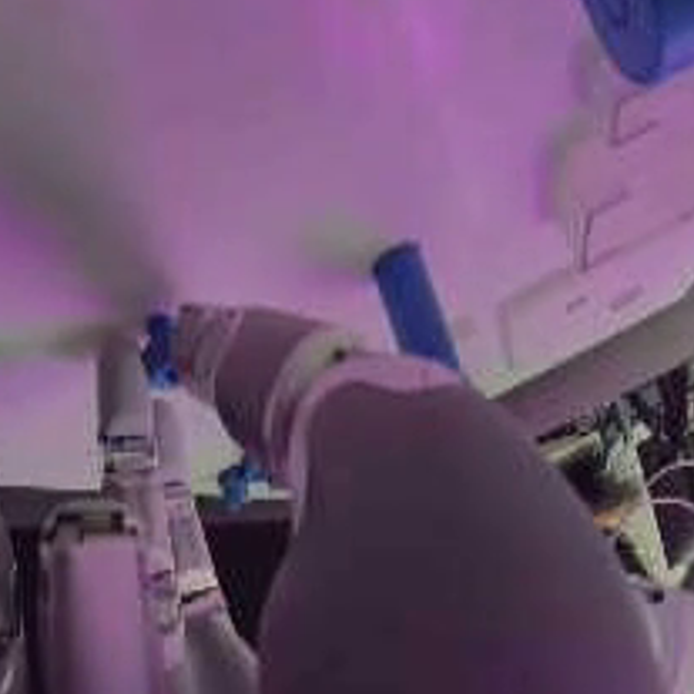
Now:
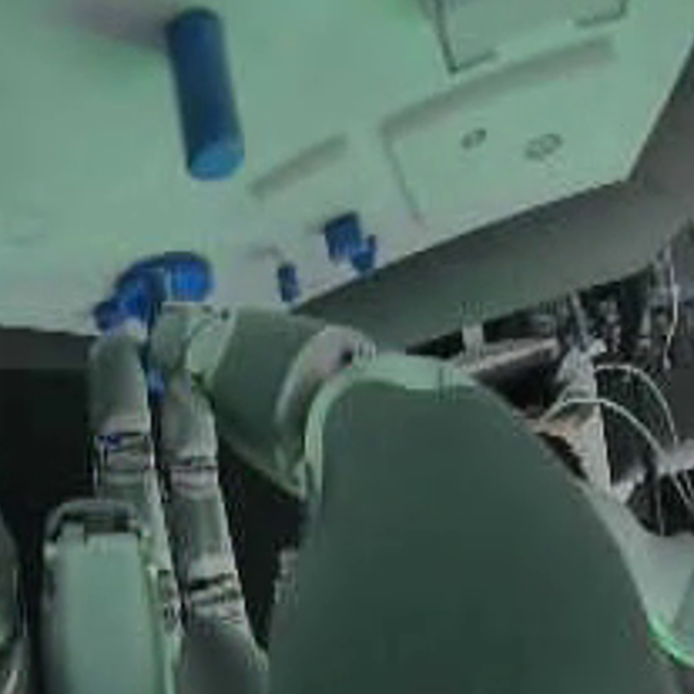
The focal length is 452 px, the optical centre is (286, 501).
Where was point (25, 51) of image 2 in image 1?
[242, 263]
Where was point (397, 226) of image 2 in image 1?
[494, 377]
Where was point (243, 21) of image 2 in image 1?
[428, 241]
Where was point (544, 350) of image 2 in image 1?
[589, 443]
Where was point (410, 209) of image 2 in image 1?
[508, 363]
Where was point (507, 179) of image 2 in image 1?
[592, 327]
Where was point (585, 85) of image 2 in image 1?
[666, 246]
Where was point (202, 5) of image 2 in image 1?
[402, 230]
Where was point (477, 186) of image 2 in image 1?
[566, 337]
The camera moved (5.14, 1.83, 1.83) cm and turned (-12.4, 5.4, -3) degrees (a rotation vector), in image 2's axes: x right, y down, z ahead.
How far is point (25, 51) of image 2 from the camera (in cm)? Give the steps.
Same point in image 1: (242, 263)
Lens distortion: too large to triangulate
Depth by eye ≈ 8.8 cm
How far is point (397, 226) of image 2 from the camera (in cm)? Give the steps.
Same point in image 1: (494, 377)
Lens distortion: too large to triangulate
Depth by eye ≈ 26.6 cm
